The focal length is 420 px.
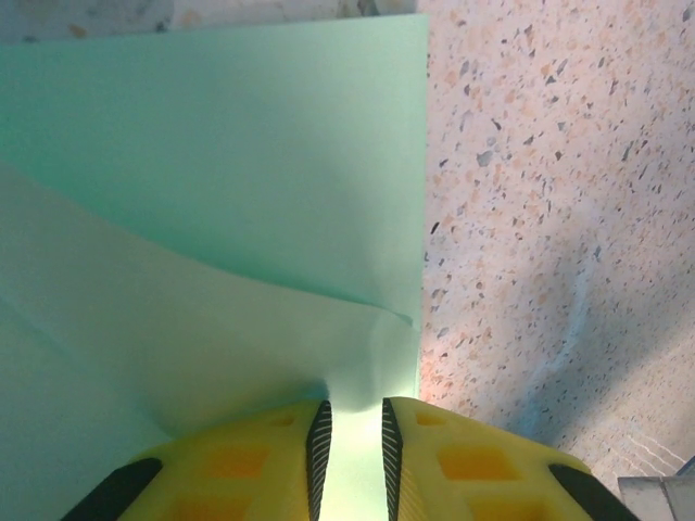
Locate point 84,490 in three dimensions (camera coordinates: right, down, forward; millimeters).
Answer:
(-43, 38, 68)

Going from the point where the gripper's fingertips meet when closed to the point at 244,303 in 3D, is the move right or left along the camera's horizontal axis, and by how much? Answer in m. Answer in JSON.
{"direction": "left", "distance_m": 0.019}

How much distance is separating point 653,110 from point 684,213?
0.224ft

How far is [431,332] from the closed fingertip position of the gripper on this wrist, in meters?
0.028

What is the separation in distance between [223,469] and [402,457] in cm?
2.7

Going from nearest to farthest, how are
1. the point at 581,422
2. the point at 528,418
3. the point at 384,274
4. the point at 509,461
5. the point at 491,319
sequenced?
the point at 509,461, the point at 384,274, the point at 491,319, the point at 528,418, the point at 581,422

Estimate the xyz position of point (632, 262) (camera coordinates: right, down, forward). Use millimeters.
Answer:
(106, 1, 156)

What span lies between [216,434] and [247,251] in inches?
1.24

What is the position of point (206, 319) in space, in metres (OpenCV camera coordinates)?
(-0.023, 0.010, 0.069)

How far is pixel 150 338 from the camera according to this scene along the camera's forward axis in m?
0.065

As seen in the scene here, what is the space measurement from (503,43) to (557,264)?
0.229ft

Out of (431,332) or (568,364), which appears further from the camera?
(568,364)

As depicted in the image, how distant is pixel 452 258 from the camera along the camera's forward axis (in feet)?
0.318

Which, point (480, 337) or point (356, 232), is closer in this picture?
point (356, 232)

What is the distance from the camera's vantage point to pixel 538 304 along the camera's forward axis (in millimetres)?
128

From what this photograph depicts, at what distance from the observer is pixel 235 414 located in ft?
0.263

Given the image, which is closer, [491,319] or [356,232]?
[356,232]

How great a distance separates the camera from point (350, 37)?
0.064m

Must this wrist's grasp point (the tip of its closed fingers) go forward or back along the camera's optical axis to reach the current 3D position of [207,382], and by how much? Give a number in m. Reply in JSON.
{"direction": "back", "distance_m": 0.019}

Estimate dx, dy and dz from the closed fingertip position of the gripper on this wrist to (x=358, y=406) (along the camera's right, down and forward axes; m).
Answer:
(0.001, 0.000, 0.005)

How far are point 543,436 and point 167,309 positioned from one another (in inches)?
6.67

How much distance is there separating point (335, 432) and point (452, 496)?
47 mm

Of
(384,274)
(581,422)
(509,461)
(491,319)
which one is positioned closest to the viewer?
(509,461)

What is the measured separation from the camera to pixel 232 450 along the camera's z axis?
67 millimetres

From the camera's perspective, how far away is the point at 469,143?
0.086 m

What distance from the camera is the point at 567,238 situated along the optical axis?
0.401 ft

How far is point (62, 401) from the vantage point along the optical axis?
6.1 cm
